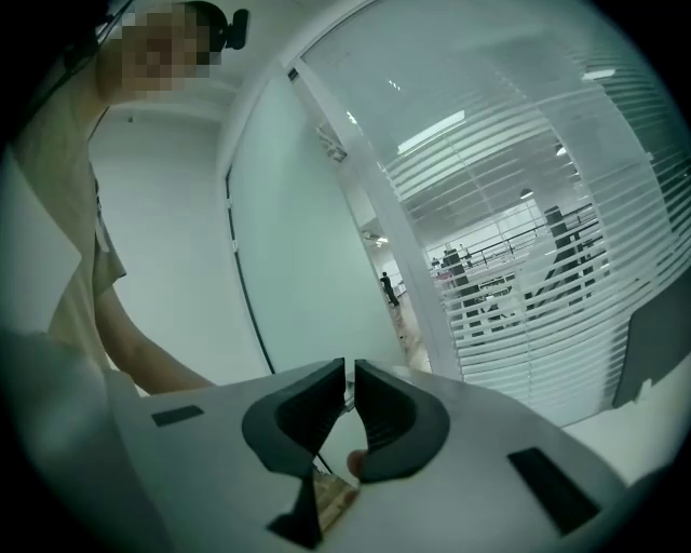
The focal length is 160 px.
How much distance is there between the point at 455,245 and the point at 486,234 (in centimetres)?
5.6

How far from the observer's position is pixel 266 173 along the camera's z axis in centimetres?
58.5

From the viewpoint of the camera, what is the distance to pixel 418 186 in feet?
0.900

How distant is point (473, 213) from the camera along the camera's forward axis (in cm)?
22.8

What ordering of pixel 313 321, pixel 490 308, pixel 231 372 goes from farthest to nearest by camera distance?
pixel 231 372 → pixel 313 321 → pixel 490 308

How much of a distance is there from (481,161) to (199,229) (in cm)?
153.9

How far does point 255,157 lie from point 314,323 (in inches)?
32.95

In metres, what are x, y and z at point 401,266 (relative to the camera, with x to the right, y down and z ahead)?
(0.097, -0.021, 0.302)

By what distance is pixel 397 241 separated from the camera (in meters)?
0.298

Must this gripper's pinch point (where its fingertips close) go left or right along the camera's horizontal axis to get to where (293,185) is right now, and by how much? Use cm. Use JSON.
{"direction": "left", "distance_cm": 18.2}

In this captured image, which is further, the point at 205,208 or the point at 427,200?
the point at 205,208

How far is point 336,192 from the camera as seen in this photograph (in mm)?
395

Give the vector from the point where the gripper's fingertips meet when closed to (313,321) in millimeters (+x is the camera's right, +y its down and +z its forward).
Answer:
(-110, 90, 408)

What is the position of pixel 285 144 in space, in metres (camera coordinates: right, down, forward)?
(-0.243, -0.503, 0.496)

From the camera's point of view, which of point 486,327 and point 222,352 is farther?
point 222,352

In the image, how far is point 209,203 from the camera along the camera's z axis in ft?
3.391

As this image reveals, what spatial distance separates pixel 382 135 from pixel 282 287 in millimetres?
571

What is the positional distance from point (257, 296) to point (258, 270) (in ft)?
0.459

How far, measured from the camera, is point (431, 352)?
11.19 inches

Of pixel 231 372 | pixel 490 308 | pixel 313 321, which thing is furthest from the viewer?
pixel 231 372

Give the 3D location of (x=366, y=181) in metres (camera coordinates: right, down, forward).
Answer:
(0.035, -0.202, 0.318)

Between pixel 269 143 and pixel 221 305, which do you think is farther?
pixel 221 305

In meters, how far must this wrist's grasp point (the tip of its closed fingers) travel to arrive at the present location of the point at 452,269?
0.251

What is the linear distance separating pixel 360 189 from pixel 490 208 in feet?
0.883

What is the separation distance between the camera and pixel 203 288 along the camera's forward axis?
2.859 feet

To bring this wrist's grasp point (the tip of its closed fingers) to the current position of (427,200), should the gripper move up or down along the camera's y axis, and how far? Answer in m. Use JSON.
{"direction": "up", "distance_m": 0.195}

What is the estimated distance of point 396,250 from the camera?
0.302 meters
